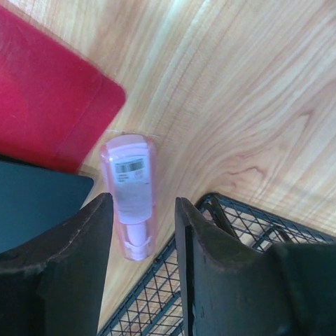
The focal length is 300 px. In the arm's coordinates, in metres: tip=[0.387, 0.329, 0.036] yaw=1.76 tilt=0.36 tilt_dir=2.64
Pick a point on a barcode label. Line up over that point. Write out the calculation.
Barcode label: pixel (130, 185)
Going straight down, the gripper lands at: (140, 195)
Gap right in the picture: about -0.004 m
Gap up in the picture: about 0.007 m
Picture right, in the arm's axes = (cos(yaw), sin(yaw)) = (cos(1.76), sin(1.76)) = (-0.188, 0.982)
Picture up, in the arm's axes = (-sin(yaw), cos(yaw)) = (-0.982, -0.188)
Move = gap right * picture right + gap up * picture up = -0.004 * (-0.188, 0.982) + 0.007 * (-0.982, -0.188) = (-0.006, -0.005) m
Goal = tip + move = (0.387, 0.329) + (-0.006, -0.005) = (0.381, 0.324) m
Length of the move = sqrt((-0.006)^2 + (-0.005)^2) = 0.008 m
Lined up before moving (within 0.02 m)? 0.008 < 0.02, so yes
